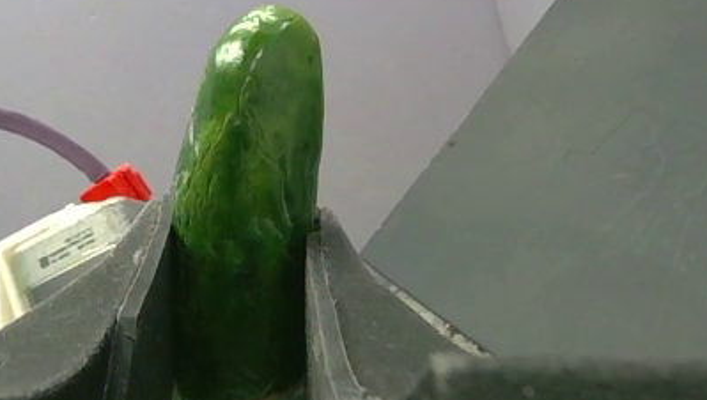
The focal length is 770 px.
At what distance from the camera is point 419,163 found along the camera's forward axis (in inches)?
35.97

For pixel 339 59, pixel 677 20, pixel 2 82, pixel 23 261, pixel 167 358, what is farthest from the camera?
pixel 339 59

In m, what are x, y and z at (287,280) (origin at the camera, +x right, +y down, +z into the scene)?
(-0.011, 0.013, 0.123)

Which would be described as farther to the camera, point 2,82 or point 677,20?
point 2,82

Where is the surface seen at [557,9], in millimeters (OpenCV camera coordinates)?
(140, -133, 540)

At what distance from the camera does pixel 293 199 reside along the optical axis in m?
0.123

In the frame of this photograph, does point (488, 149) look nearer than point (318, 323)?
No

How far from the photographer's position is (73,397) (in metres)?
0.063

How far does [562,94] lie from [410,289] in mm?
156

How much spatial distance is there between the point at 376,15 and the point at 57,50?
339 millimetres

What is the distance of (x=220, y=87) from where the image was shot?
0.389 feet

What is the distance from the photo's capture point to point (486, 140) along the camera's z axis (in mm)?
515

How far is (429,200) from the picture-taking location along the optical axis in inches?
20.35

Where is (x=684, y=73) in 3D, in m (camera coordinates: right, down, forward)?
(0.187, -0.073, 0.453)

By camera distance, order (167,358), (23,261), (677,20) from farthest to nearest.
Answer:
(677,20) → (23,261) → (167,358)

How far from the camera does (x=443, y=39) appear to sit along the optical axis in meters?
0.879

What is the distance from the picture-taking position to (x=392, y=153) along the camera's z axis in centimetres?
89.0

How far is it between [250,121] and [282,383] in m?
0.043

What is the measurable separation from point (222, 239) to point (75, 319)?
0.036 meters

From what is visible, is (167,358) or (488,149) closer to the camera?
(167,358)

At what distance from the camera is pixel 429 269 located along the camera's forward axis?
48.7 cm

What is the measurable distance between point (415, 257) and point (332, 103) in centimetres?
36.3

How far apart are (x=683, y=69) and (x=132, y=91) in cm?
47.5
